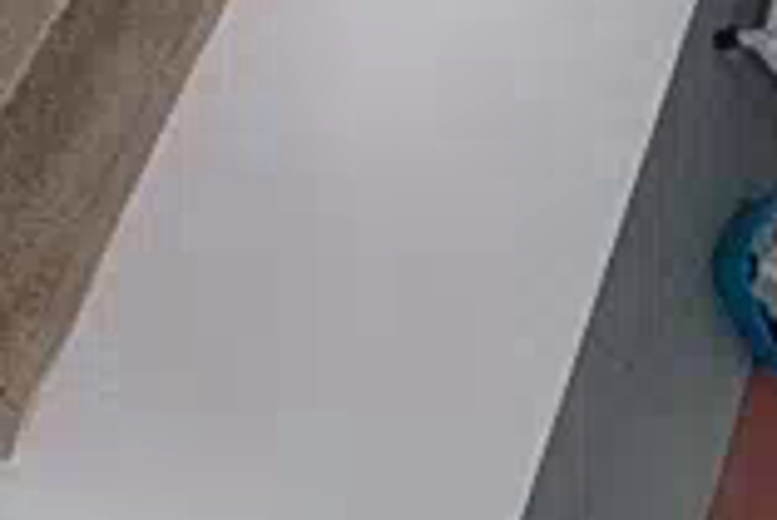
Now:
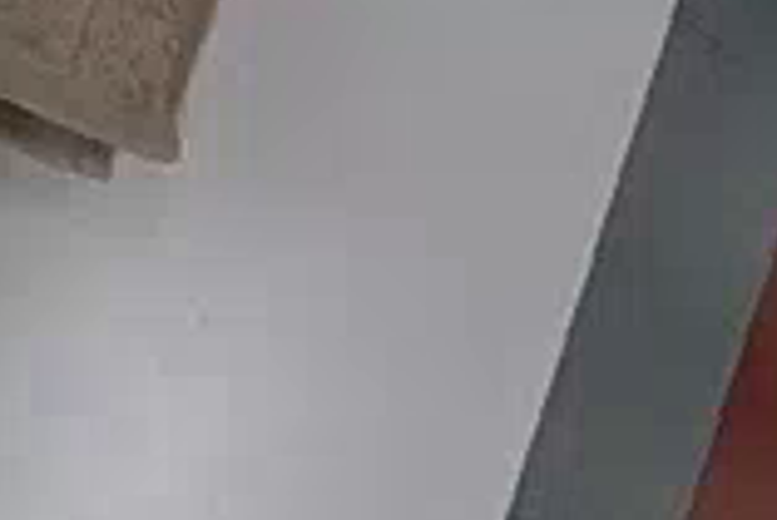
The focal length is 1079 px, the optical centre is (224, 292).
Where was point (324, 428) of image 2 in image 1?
out of view
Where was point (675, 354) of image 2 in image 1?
out of view
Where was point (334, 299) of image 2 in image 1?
out of view
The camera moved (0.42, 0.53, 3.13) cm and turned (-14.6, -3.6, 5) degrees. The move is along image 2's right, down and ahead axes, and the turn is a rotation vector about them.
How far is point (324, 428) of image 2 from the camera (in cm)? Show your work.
Same point in image 1: out of view, so can't triangulate
Estimated depth ≈ 34.9 cm
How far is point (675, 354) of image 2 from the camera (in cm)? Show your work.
Same point in image 1: out of view, so can't triangulate
Estimated depth ≈ 184.5 cm
